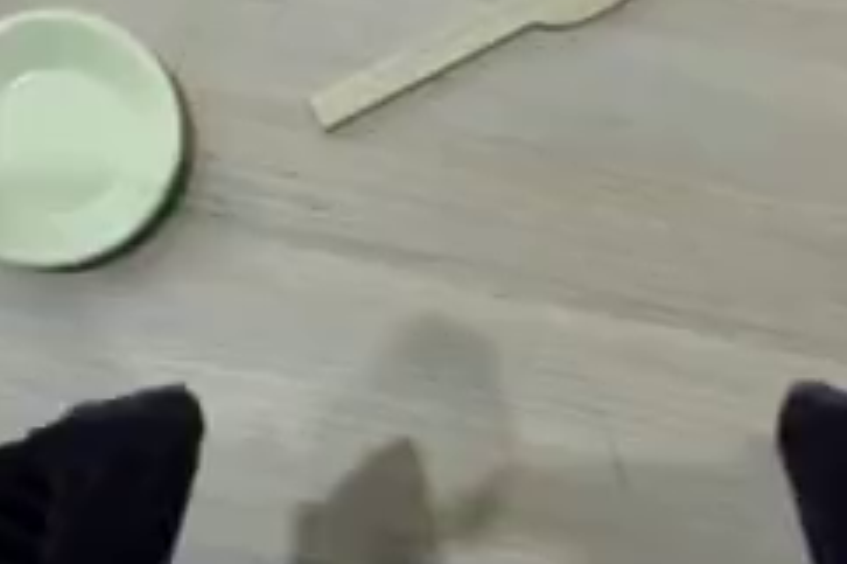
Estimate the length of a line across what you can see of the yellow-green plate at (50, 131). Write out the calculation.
Actual size ≈ 7.8 cm
Edge pixels: (52, 12), (52, 264)
Size in the image = 264 - 12 = 252 px
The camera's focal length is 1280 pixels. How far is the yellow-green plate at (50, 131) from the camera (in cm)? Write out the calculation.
Depth = focal length × actual size / size in the image = 1280 × 7.8 / 252 = 39.6 cm
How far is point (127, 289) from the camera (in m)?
0.391
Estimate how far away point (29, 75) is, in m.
0.395
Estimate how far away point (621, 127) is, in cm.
40.0
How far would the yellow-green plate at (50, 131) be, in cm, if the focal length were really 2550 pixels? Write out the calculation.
Depth = focal length × actual size / size in the image = 2550 × 7.8 / 252 = 78.9 cm
